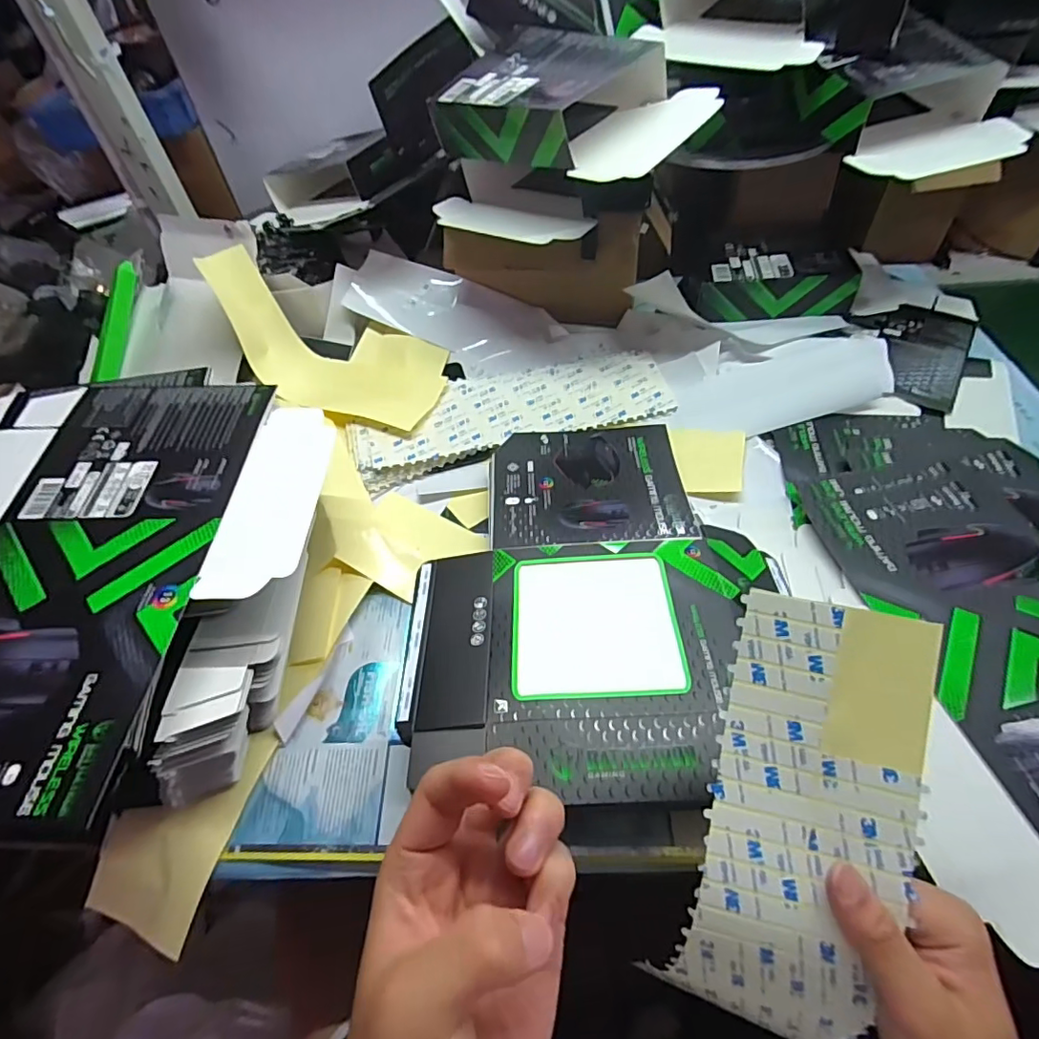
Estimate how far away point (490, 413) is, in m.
0.63
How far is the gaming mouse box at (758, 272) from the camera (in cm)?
73.6
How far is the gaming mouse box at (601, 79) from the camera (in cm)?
55.8
